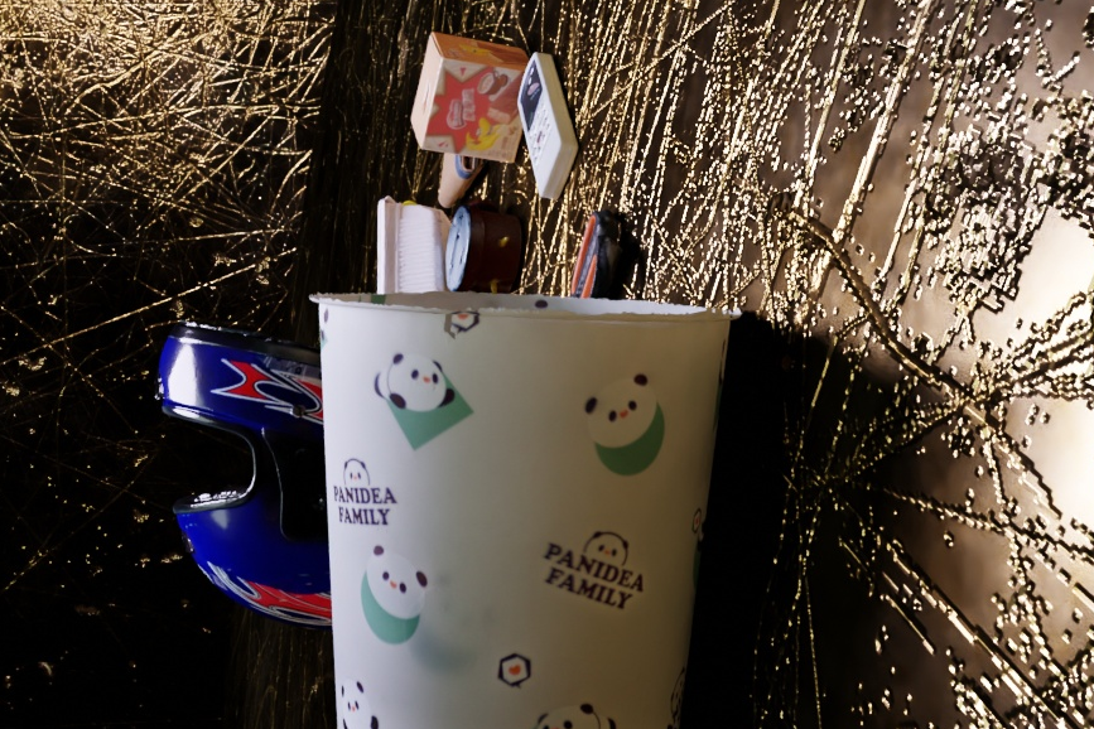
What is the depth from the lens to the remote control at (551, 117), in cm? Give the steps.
Edges: (530, 57), (562, 191)
Real size parallel to the image plane ≈ 11.9 cm
Apparent size = √((562 - 530)² + (191 - 57)²) = 138 px
Focal length ≈ 1160 px
Distance = focal length · real size / apparent size = 1160 · 11.9 / 138 = 100.0 cm
